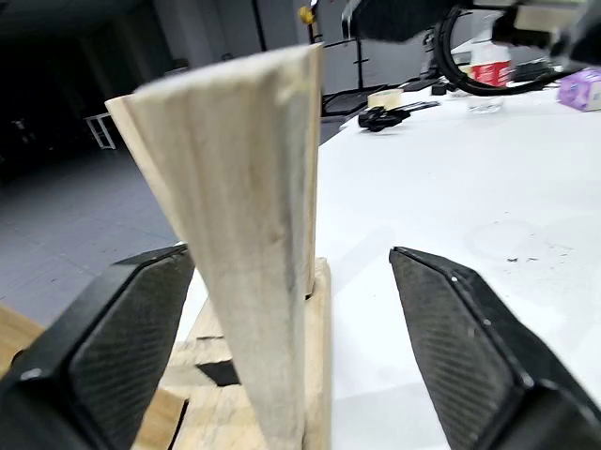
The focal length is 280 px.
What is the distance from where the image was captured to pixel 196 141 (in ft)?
0.164

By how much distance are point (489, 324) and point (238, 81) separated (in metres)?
0.064

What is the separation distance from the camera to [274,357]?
8.9 cm

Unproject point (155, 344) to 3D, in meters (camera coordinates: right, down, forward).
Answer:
(-0.036, 0.026, 0.071)

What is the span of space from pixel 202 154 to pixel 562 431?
7.4 cm

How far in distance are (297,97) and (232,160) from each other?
1.6 centimetres

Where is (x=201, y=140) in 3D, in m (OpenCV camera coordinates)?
(-0.017, -0.018, 0.050)

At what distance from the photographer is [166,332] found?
3.04 inches

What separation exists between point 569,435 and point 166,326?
0.278ft

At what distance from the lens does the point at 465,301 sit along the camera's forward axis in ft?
0.199

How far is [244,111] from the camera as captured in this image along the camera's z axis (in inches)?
1.88

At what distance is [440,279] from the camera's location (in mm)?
69

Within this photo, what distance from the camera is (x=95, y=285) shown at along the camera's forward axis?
0.063m

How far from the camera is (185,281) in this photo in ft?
0.295

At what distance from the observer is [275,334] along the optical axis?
0.081 metres

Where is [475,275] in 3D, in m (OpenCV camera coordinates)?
(0.042, 0.008, 0.068)

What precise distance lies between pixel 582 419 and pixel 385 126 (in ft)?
2.750
